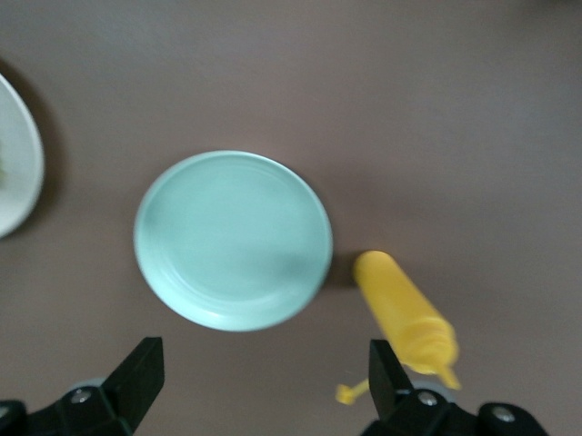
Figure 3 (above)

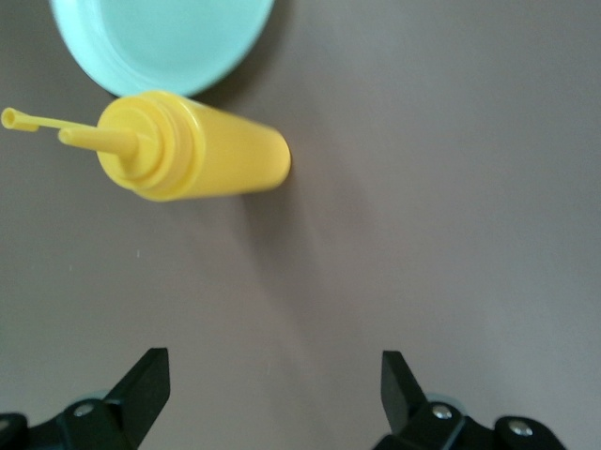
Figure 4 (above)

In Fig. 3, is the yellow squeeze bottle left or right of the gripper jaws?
right

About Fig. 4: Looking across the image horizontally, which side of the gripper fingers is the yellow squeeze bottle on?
left

